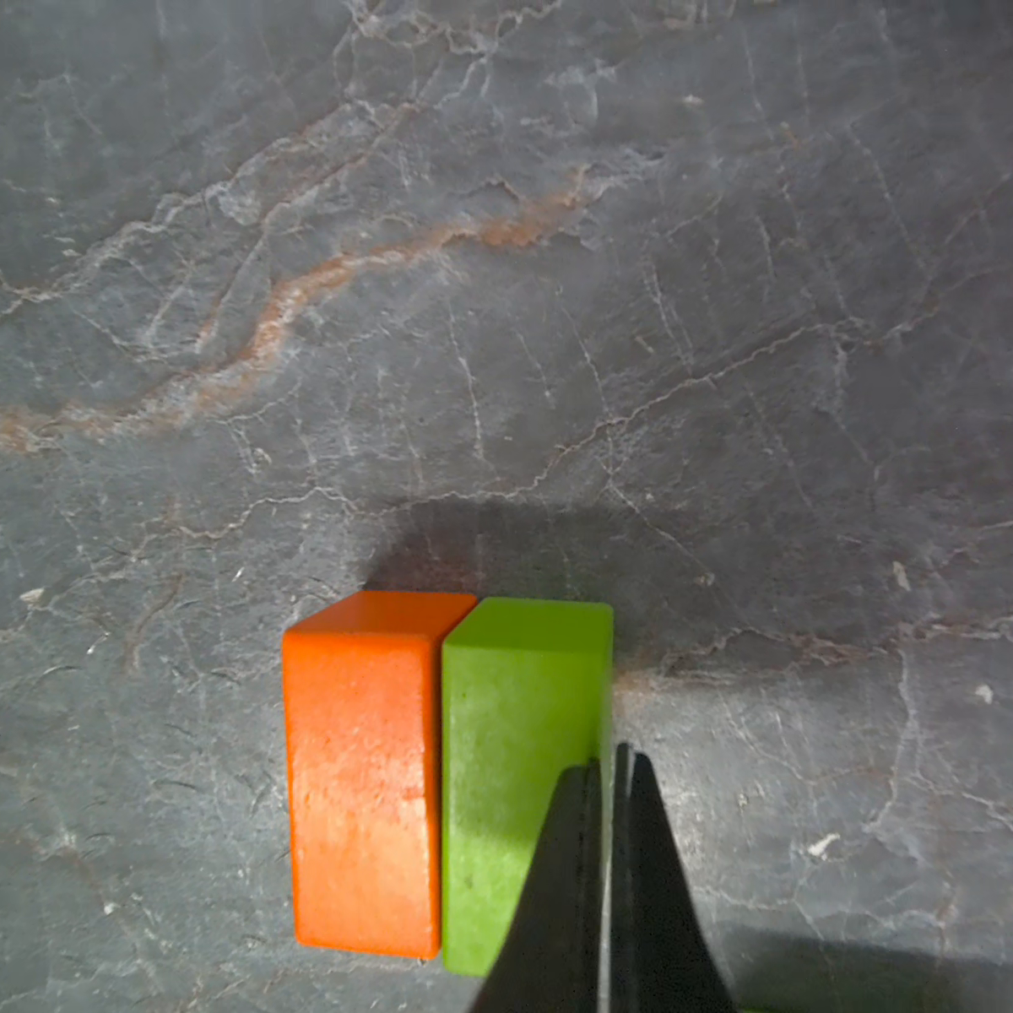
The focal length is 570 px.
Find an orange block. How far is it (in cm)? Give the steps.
Position in the image: (362, 652)
Edge pixels: (288, 760), (439, 776)
Apparent size = √((439 - 288)² + (776 - 760)²) = 152 px
Real size ≈ 3.1 cm
Depth = focal length × real size / apparent size = 570 × 3.1 / 152 = 11.6 cm
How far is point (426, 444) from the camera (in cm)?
13.5
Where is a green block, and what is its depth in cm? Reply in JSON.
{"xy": [526, 666], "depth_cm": 10.6}
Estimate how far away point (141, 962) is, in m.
0.153
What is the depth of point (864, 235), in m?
0.122
